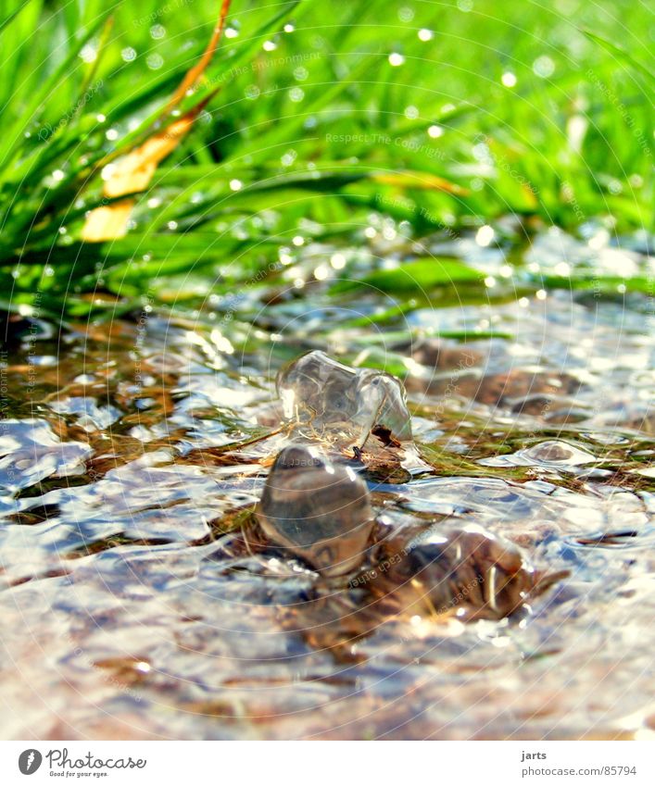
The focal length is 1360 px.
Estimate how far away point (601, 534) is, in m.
0.458
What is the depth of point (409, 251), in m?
0.760
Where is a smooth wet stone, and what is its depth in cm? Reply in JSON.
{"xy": [341, 399], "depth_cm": 51.8}
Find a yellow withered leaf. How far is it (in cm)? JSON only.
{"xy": [419, 181], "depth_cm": 71.7}
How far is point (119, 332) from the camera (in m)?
0.604
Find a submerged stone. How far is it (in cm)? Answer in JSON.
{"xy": [465, 573], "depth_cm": 42.9}
